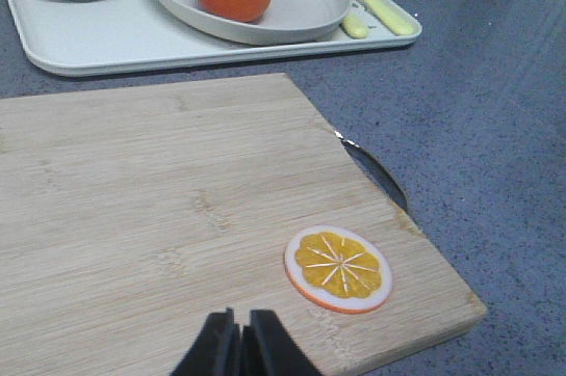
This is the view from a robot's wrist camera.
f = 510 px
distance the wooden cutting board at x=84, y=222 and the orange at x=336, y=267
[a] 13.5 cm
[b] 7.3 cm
a
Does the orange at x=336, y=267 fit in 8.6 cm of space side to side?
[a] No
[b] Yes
b
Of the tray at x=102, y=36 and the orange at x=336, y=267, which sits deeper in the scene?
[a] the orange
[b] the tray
b
